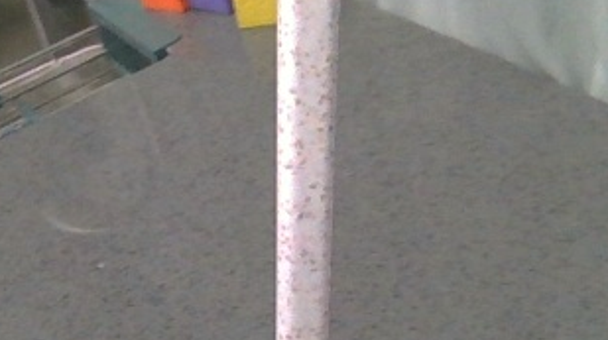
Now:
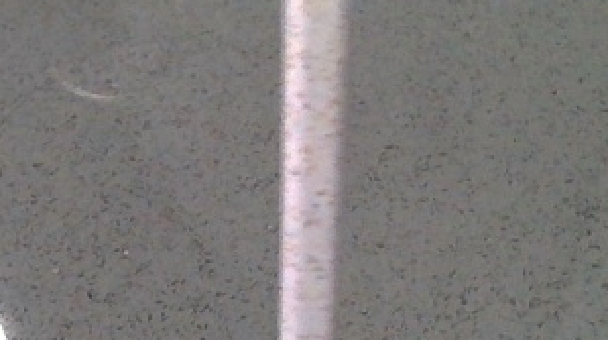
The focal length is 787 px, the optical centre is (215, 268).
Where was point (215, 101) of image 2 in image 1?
[186, 279]
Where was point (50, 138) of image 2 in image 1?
[47, 316]
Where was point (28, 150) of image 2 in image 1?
[29, 328]
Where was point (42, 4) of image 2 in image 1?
[35, 186]
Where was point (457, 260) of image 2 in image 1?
out of view
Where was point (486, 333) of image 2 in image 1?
out of view
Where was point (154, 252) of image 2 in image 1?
out of view
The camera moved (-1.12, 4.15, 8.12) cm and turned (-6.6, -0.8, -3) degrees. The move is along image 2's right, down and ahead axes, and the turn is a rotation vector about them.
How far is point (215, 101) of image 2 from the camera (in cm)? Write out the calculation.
Same point in image 1: (186, 279)
Lens distortion: small
With the camera's turn undone = (186, 279) rotated by (6.6, 0.8, 3) degrees = (199, 187)
Parallax in y = 187 - 101 = 86 px
Pixels from centre = 187 - 268 = -81 px
Depth = (focal length * move down - pixels from centre * move ahead) / parallax = (787 * 4.15 - (-81) * 8.12) / 86 = (3266.05 - (-657.72)) / 86 = 3923.77 / 86 = 45.6 cm
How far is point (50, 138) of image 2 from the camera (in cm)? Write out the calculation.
Same point in image 1: (47, 316)
Lens distortion: small
With the camera's turn undone = (47, 316) rotated by (6.6, 0.8, 3) degrees = (59, 217)
Parallax in y = 217 - 138 = 79 px
Pixels from centre = 217 - 268 = -51 px
Depth = (focal length * move down - pixels from centre * move ahead) / parallax = (787 * 4.15 - (-51) * 8.12) / 79 = (3266.05 - (-414.12)) / 79 = 3680.17 / 79 = 46.6 cm
